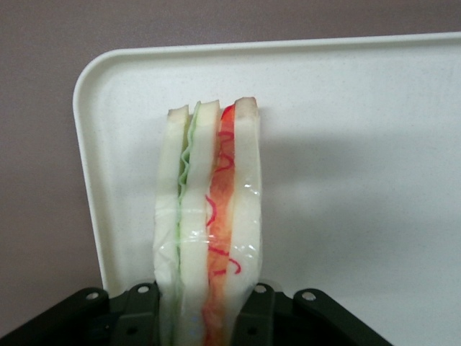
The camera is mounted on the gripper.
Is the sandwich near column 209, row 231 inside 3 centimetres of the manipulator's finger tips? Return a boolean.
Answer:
False
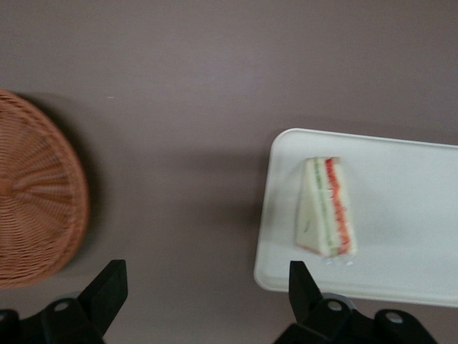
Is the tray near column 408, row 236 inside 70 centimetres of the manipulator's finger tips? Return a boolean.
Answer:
True
